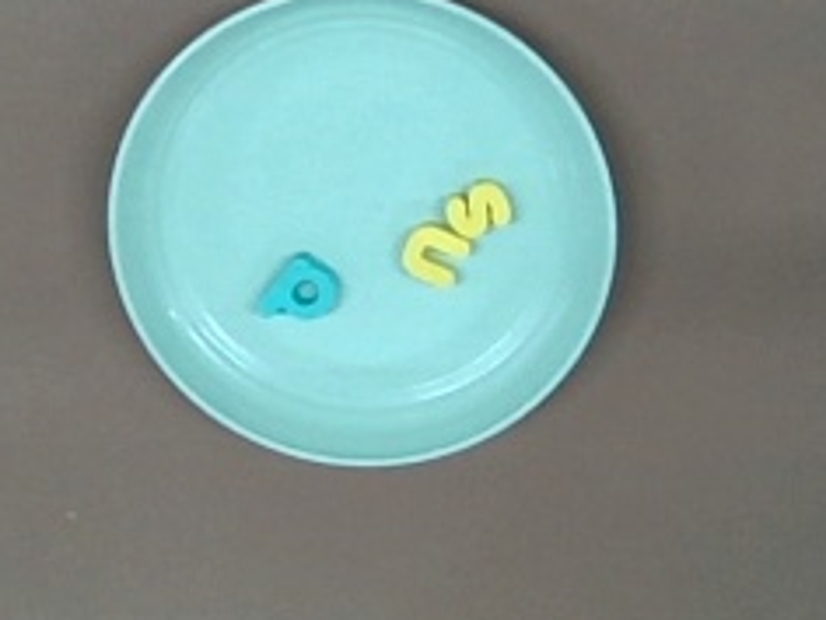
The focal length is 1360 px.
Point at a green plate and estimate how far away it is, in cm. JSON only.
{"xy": [316, 127], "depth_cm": 54.1}
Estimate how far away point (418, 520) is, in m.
0.59
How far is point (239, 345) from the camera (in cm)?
56.8
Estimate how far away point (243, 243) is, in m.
0.56
